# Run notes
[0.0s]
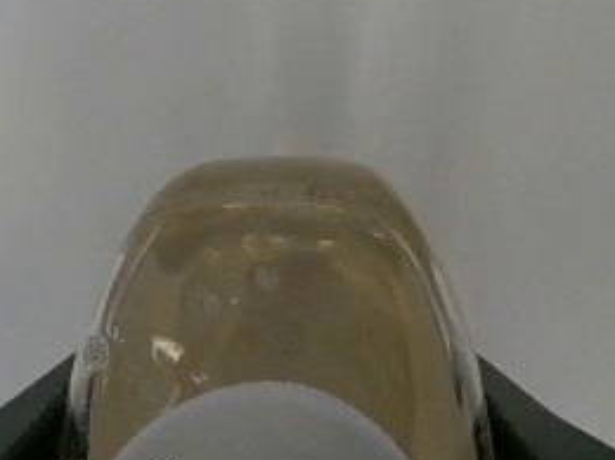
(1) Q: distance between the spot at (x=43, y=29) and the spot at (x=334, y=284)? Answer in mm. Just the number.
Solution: 196
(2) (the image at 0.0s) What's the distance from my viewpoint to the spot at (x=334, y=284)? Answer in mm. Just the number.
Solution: 106
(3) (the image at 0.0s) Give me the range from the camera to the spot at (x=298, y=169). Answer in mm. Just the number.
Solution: 256
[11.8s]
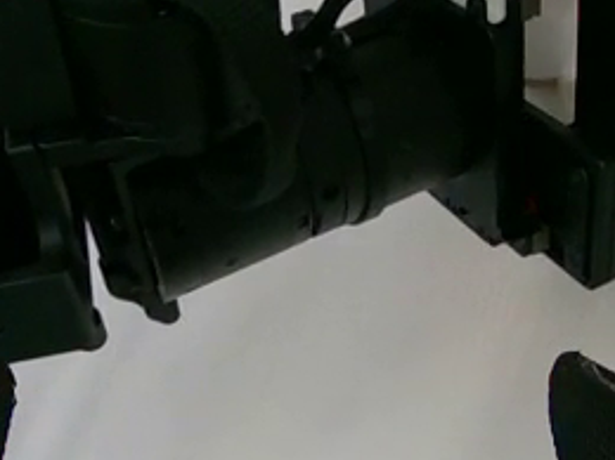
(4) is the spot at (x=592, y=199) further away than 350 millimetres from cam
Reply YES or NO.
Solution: NO
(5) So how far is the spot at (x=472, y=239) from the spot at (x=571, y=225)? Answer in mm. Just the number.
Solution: 201
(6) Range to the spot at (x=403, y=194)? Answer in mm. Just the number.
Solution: 278
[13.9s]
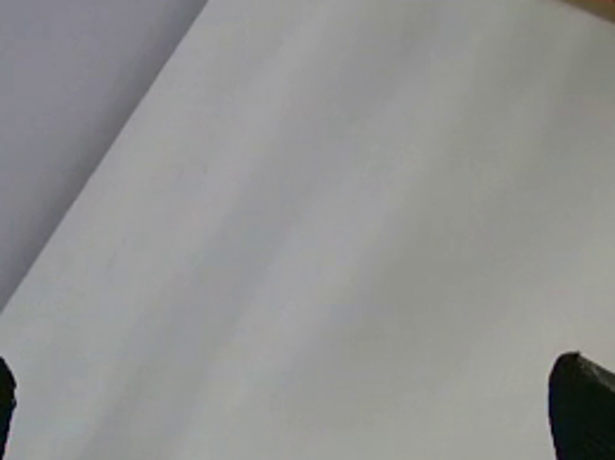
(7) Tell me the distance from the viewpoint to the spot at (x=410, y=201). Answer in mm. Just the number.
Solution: 607
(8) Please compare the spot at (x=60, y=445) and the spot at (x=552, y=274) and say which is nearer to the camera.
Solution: spot at (x=552, y=274)
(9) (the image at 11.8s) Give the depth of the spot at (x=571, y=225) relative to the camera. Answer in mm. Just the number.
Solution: 280
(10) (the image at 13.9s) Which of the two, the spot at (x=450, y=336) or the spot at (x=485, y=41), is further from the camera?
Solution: spot at (x=485, y=41)
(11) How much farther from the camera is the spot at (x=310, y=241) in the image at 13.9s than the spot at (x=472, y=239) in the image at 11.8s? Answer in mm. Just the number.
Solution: 169
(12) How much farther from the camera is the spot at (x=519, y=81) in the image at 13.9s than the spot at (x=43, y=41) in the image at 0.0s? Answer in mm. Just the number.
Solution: 335
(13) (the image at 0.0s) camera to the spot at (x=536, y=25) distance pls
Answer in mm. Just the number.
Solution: 257
